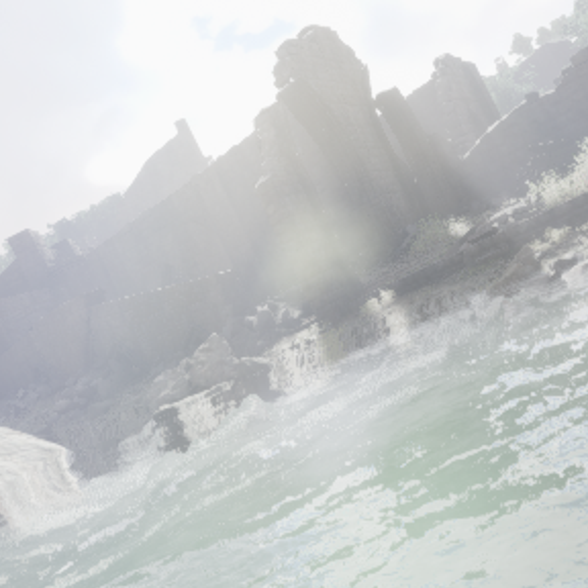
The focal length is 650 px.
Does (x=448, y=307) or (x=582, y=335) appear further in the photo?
(x=448, y=307)

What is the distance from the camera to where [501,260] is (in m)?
12.9

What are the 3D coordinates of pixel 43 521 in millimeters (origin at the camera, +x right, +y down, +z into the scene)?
(-4950, 4563, 13021)

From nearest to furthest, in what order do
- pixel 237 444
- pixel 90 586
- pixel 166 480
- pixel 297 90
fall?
pixel 90 586 < pixel 237 444 < pixel 166 480 < pixel 297 90

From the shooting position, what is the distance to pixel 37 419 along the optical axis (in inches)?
901

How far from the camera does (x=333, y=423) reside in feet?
36.2

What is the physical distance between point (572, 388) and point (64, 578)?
9322 millimetres

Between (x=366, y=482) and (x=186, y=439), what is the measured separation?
6121 millimetres

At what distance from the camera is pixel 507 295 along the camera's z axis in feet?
35.7

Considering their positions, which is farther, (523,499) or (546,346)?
(546,346)

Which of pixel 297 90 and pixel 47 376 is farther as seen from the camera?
pixel 47 376

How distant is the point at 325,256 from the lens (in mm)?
16408

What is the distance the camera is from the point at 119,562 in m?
10.0

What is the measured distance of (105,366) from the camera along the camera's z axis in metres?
23.2

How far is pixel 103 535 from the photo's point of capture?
12.6 metres

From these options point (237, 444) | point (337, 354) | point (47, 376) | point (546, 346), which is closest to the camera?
point (546, 346)

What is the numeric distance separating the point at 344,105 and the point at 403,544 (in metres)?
16.4

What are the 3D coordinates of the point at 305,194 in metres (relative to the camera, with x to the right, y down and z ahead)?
(0.33, -2.48, 16.81)

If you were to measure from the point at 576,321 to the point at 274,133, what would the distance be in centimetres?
1023

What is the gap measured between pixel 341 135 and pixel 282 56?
9.25ft

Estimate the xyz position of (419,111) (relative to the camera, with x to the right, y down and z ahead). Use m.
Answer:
(6.75, -9.61, 34.95)

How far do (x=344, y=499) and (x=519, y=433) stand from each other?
2.55 m

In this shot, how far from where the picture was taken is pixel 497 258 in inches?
517
